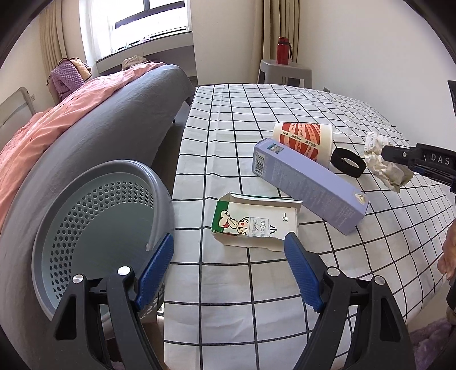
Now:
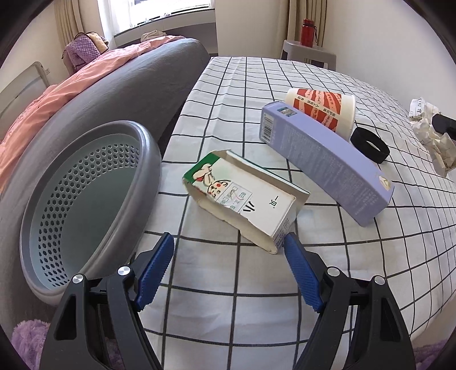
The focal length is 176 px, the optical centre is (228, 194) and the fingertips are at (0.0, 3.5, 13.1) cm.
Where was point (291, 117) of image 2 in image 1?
[279, 153]
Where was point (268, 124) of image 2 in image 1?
[260, 160]
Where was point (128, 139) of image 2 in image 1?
[132, 178]
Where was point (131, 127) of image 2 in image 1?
[133, 166]
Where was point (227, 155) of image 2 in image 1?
[231, 197]
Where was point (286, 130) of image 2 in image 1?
[276, 165]
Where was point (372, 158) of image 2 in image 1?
[350, 173]
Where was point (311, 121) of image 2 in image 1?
[296, 154]
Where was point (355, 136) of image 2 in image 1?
[334, 157]
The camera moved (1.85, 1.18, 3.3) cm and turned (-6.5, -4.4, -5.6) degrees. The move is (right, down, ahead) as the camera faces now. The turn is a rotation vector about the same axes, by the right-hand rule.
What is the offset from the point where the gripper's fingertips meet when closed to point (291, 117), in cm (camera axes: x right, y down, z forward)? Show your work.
Same point in image 1: (279, 153)
Lens distortion: too large to triangulate
Depth by eye ≈ 14.8 cm
Right of the camera ≈ 5.9 cm
Down from the camera ≈ -7.4 cm
Offset = (right, down, depth) - fingertips = (5.9, -7.4, 14.8) - (0.0, 3.5, 13.1) = (5.9, -10.9, 1.7) cm
Between the fingers? no
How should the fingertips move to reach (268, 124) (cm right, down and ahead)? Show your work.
Same point in image 1: (260, 160)
Lens distortion: too large to triangulate
Depth by eye ≈ 16.7 cm
Right of the camera ≈ 4.0 cm
Down from the camera ≈ -7.2 cm
Offset = (right, down, depth) - fingertips = (4.0, -7.2, 16.7) - (0.0, 3.5, 13.1) = (4.0, -10.7, 3.6) cm
Between the fingers? no
